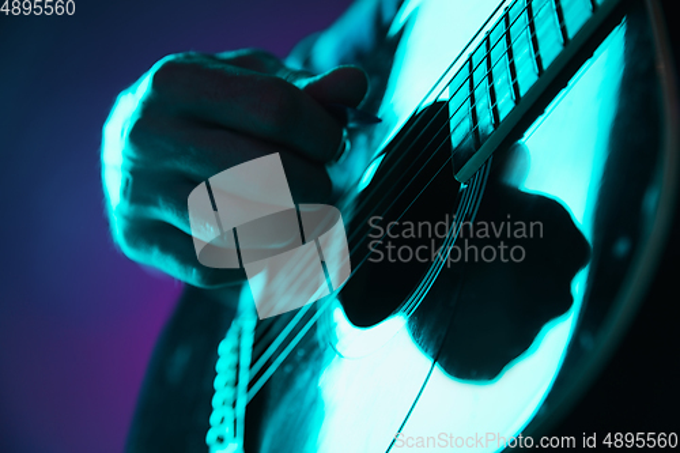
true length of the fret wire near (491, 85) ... 0.050 metres.
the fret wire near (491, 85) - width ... 0.003 metres.
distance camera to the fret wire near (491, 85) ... 0.279 metres.
